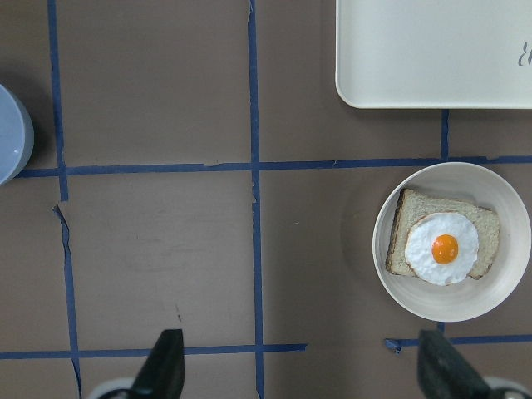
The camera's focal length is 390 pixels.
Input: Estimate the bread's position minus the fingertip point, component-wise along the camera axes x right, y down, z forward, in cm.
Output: (16.6, -5.2, 31.1)
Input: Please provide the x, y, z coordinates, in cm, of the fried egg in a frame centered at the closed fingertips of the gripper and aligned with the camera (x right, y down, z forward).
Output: (19.8, -0.9, 30.6)
